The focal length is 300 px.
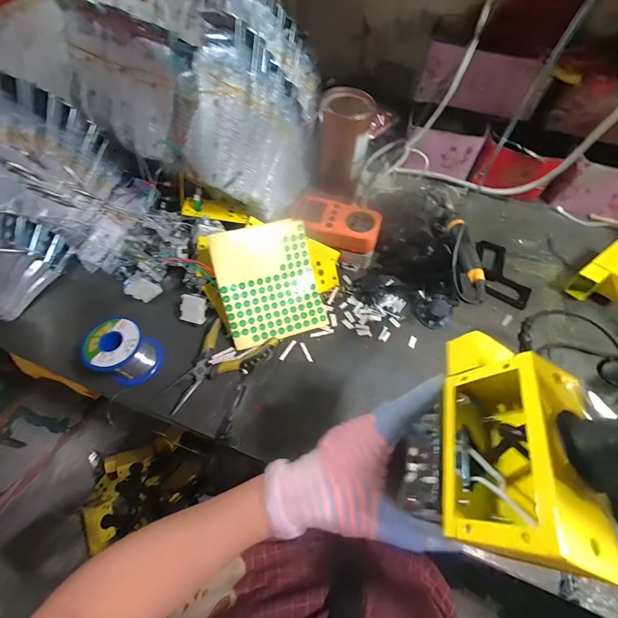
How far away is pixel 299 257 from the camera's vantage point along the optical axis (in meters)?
0.424

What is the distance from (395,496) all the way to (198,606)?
0.304 m

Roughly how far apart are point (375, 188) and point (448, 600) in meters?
0.616

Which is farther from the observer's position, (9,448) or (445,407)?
(9,448)

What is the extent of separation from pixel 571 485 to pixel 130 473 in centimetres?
112.5

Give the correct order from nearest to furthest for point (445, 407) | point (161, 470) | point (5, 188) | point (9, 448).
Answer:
point (445, 407), point (5, 188), point (161, 470), point (9, 448)

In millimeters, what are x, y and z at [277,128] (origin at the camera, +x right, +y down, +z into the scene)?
(-46, -260, 433)

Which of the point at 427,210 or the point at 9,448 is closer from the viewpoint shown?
the point at 427,210

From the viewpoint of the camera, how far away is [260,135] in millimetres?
410

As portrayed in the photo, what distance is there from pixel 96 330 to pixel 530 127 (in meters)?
0.757

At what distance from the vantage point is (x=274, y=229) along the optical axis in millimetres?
409

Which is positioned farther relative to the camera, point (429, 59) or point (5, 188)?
point (429, 59)

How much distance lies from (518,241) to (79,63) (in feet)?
2.429

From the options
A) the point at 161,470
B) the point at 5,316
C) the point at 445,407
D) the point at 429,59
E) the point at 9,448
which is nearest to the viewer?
the point at 445,407

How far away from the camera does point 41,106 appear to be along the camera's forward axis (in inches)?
15.34

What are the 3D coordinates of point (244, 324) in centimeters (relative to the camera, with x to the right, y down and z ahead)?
(-8.5, 2.1, 40.1)

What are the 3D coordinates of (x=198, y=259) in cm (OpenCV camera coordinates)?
(-15.9, -7.2, 43.4)

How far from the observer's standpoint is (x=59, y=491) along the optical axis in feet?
3.336

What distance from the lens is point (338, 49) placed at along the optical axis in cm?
66.8

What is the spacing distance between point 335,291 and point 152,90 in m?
0.382

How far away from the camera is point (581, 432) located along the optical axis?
142mm

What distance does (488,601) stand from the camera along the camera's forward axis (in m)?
0.866

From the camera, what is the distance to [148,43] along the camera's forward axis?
1.256 feet
